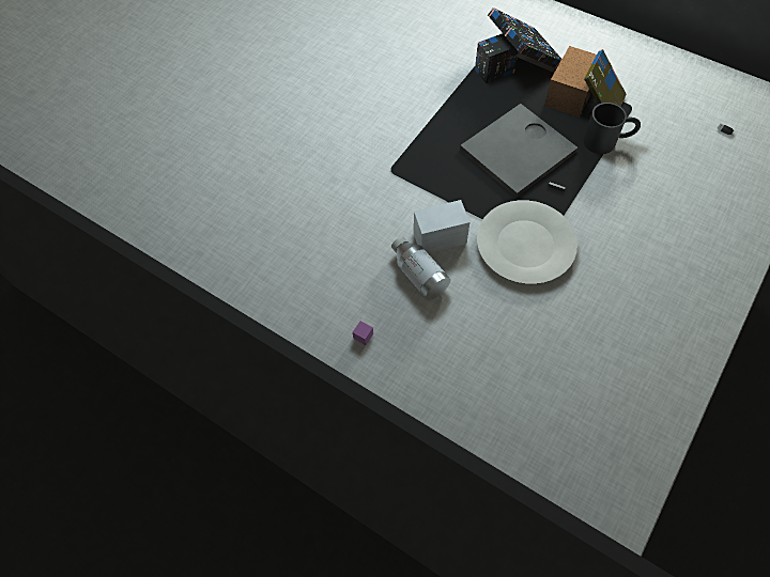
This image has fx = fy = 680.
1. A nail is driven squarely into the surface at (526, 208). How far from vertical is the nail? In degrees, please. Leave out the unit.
12
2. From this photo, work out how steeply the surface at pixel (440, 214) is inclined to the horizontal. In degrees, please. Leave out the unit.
0
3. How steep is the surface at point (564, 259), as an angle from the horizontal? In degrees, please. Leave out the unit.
12
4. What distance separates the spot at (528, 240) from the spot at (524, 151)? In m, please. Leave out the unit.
0.21
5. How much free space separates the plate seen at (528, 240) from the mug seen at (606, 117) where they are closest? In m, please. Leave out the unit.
0.18
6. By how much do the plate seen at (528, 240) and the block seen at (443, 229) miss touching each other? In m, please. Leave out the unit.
0.02
